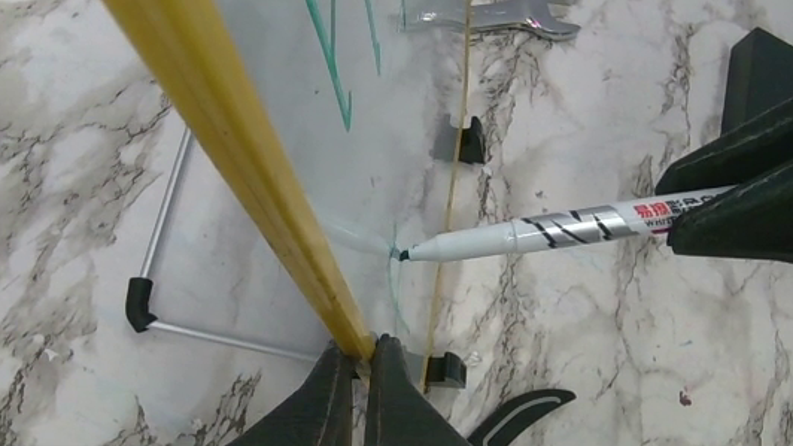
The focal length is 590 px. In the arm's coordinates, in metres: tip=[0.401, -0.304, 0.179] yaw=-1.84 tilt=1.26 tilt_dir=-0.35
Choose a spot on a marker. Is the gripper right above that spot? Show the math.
Marker: pixel (617, 220)
Spot straight below the gripper: (302, 428)
Offset right in the image: about 0.063 m
Offset up in the image: about 0.034 m
Image right, in the arm's axes = (cos(yaw), sin(yaw)) = (cos(-1.84), sin(-1.84)) = (-0.266, -0.964)
Image up, in the arm's axes = (-sin(yaw), cos(yaw)) = (0.964, -0.266)
Move = offset right * image right + offset up * image up = 0.063 * (-0.266, -0.964) + 0.034 * (0.964, -0.266) = (0.016, -0.070) m
Target = tip + move = (0.401, -0.304) + (0.016, -0.070) = (0.417, -0.374) m
Length of the move = sqrt(0.016^2 + (-0.070)^2) = 0.072 m
Lined up (within 0.02 m)? 0.072 >= 0.02, so no
